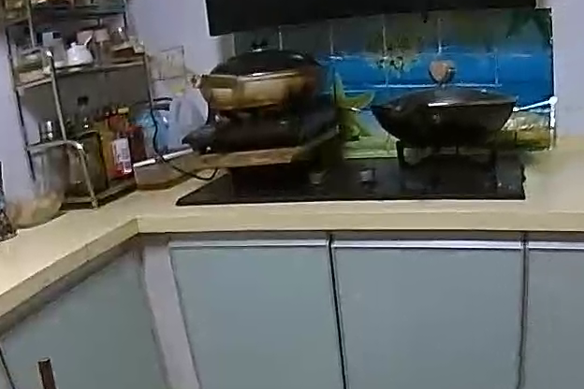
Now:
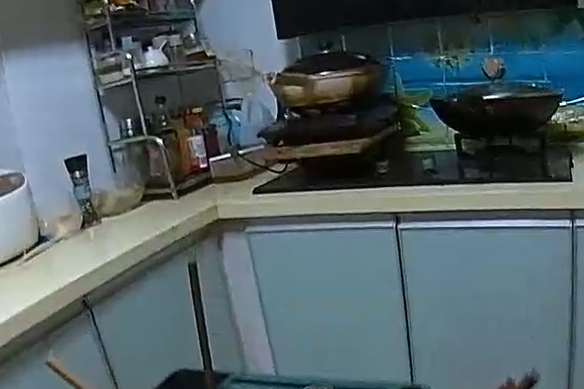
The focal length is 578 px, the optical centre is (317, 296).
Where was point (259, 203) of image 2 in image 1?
[183, 216]
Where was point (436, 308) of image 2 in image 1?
[373, 333]
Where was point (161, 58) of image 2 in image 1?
[85, 55]
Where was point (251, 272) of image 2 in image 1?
[174, 293]
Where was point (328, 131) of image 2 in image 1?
[259, 138]
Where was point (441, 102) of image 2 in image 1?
[382, 108]
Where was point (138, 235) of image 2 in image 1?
[54, 251]
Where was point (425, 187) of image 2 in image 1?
[362, 202]
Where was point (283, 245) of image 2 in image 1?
[207, 263]
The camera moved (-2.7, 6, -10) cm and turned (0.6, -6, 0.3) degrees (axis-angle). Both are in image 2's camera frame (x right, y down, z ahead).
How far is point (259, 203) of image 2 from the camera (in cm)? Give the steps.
In image 1: (183, 216)
Lens distortion: small
Without the rotation = (183, 216) rotated by (-0.6, 6, -0.3) degrees = (245, 224)
Disparity in y = 224 - 203 = 21 px
Pixels from centre = 224 - 296 = -72 px
Depth = (focal length * move down - pixels from centre * move ahead) / disparity = (578 * 6 - (-72) * (-10)) / 21 = (3468 - 720) / 21 = 2748 / 21 = 130.9 cm
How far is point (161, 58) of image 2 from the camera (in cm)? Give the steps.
In image 1: (85, 55)
Lens distortion: too large to triangulate
Depth by eye: about 148.4 cm
